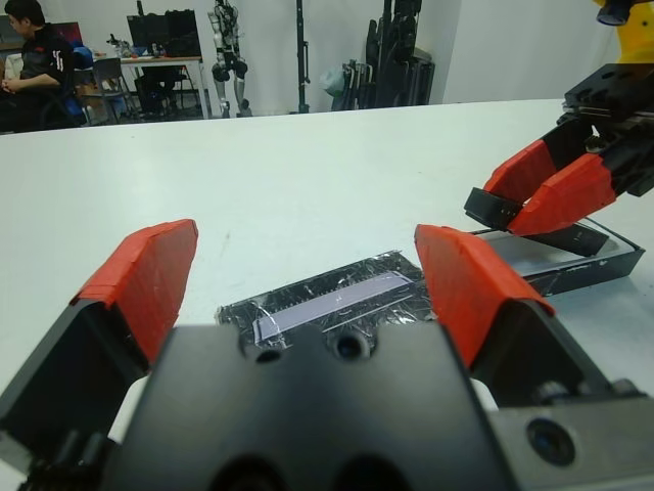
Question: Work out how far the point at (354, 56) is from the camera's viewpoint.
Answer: 1.664m

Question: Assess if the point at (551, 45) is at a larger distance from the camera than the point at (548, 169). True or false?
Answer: true

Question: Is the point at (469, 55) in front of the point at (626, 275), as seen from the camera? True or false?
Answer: false

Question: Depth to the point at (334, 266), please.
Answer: 0.217m

